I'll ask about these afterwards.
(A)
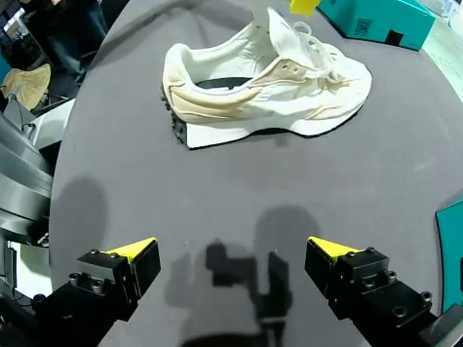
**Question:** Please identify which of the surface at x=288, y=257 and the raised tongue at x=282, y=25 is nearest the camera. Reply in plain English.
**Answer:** Between the surface at x=288, y=257 and the raised tongue at x=282, y=25, the one that comes first in depth is the raised tongue at x=282, y=25.

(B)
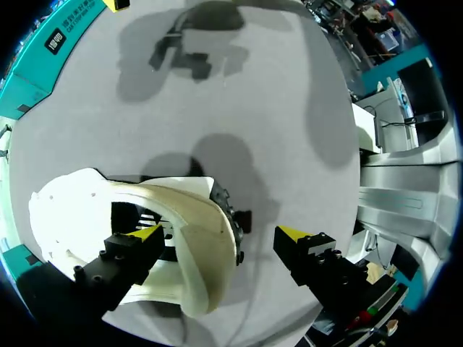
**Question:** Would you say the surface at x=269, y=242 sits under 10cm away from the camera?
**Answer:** No

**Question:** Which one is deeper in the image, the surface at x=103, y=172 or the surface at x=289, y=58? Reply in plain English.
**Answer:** From the camera's viewpoint, the farther of the surface at x=289, y=58 and the surface at x=103, y=172 is the surface at x=289, y=58.

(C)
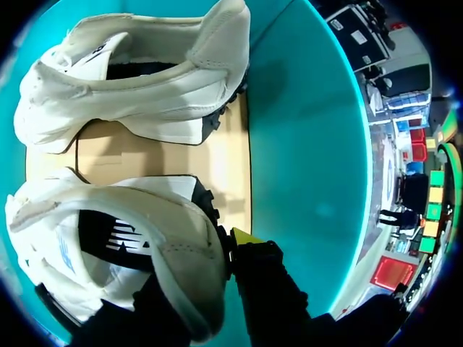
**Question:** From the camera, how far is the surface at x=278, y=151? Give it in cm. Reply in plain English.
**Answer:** From where the picture was taken, the surface at x=278, y=151 is about 12.5cm away.

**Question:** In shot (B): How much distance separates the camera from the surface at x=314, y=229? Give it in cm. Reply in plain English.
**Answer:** Relative to the camera, the surface at x=314, y=229 sits at a depth of 18.9cm.

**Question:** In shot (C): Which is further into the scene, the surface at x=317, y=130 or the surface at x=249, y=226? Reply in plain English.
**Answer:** From the camera's viewpoint, the farther of the surface at x=317, y=130 and the surface at x=249, y=226 is the surface at x=249, y=226.

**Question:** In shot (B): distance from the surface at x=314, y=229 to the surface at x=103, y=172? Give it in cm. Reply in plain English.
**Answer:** From the surface at x=314, y=229 to the surface at x=103, y=172 it is 30.1cm.

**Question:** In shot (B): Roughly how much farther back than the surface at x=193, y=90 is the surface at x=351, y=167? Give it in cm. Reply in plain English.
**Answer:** Seen from the camera, the surface at x=351, y=167 lies further off than the surface at x=193, y=90 by about 3.8cm.

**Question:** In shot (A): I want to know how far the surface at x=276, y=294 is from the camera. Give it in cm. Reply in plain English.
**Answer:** The scene depth at the surface at x=276, y=294 is 19.3cm.

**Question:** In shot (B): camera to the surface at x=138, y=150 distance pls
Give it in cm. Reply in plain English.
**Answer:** The scene depth at the surface at x=138, y=150 is 15.4cm.

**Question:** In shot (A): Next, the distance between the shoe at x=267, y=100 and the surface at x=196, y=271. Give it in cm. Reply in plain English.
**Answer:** The 3D distance between the shoe at x=267, y=100 and the surface at x=196, y=271 comes to 19.8cm.

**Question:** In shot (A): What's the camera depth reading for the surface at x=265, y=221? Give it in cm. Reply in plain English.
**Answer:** The z-distance from the camera to the surface at x=265, y=221 is 22.4cm.

